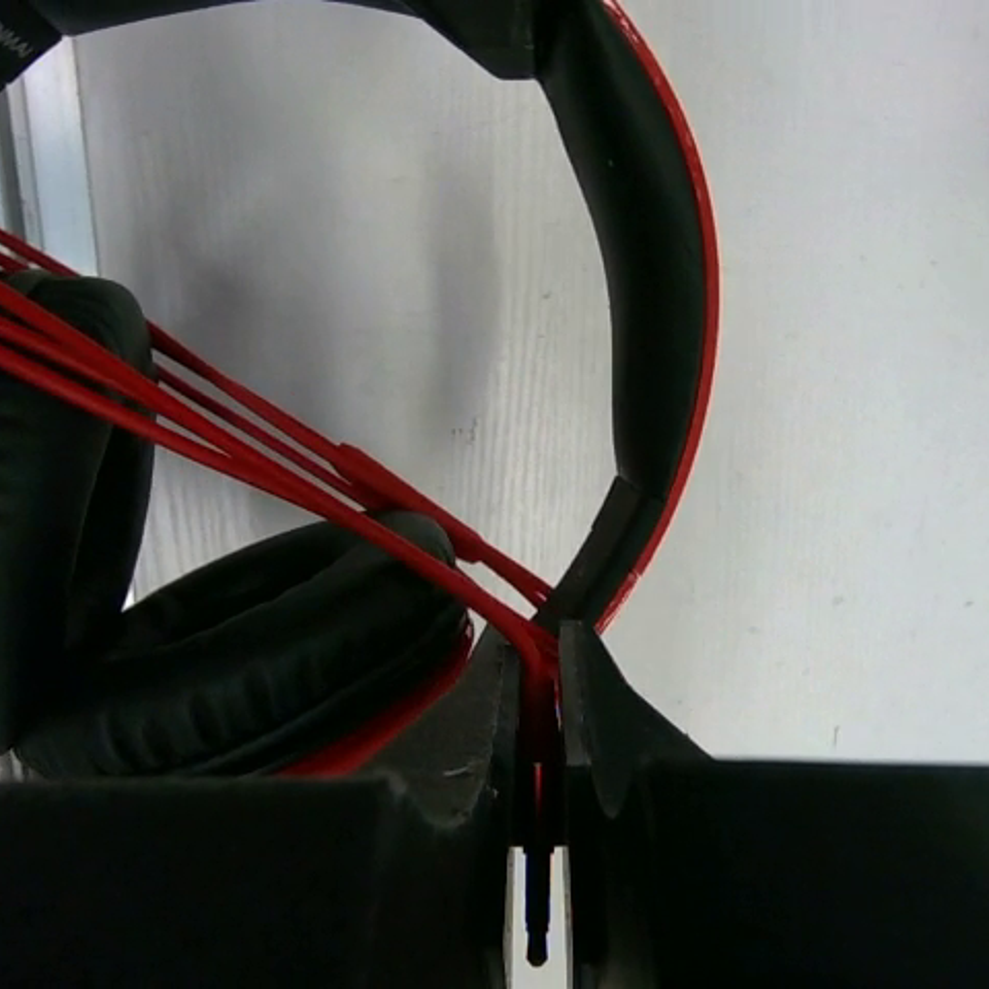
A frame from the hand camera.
Question: Sideways move to line up with the black ear cushion at column 270, row 650, please. Answer in a sentence.
Answer: Relative to the jaws, the side-to-side position of the black ear cushion at column 270, row 650 is 1.8 in left.

Question: Distance between end-effector fingertips and the headphones at column 31, row 390? Answer in a sentence.
Answer: The headphones at column 31, row 390 sit 3.6 in from the gripper's fingertips.

Question: Checking: how far is the black ear cushion at column 270, row 650 from my camera right now? Answer in a sentence.
Answer: Along the camera's viewing axis, the black ear cushion at column 270, row 650 is 5.5 in out.

